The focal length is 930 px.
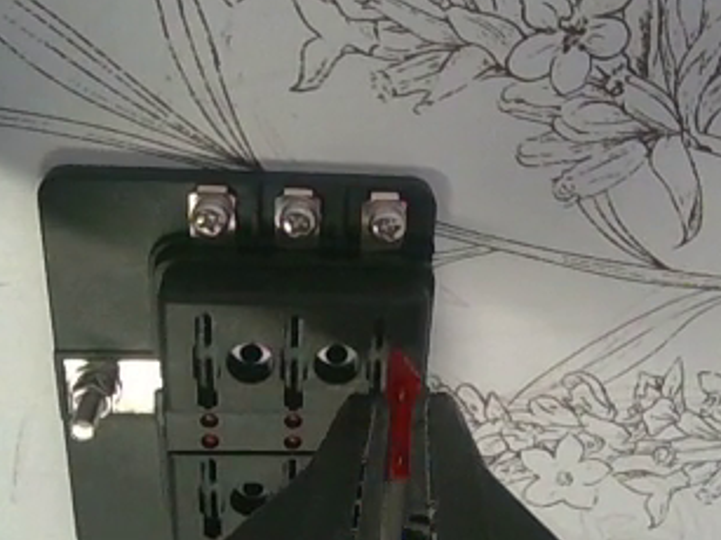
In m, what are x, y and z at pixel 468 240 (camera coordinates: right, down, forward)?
(0.021, -0.006, 0.177)

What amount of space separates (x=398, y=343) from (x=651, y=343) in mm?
61

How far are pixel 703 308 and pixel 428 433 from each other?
0.299 ft

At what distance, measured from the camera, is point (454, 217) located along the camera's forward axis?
175 mm

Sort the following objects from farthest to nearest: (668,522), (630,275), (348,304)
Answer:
(668,522) → (630,275) → (348,304)

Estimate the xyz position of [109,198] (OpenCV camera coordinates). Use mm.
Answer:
(-44, -13, 166)

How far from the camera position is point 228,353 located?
0.16m

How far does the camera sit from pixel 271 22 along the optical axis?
159 millimetres

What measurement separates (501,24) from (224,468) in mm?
94

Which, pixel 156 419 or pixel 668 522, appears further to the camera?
pixel 668 522

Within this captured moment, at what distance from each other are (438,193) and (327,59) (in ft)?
0.10

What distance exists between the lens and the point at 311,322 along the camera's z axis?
15.9 centimetres

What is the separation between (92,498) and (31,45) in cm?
9.1

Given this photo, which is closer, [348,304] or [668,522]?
[348,304]

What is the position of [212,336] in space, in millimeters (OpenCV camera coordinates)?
(-25, 12, 159)

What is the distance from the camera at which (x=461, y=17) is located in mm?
160

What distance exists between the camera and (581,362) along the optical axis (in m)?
0.19

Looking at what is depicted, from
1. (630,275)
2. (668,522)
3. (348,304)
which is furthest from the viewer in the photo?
(668,522)

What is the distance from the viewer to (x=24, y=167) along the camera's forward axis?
16.7cm

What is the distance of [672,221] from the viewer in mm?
178

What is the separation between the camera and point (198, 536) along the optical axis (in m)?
0.18

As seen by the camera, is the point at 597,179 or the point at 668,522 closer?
the point at 597,179
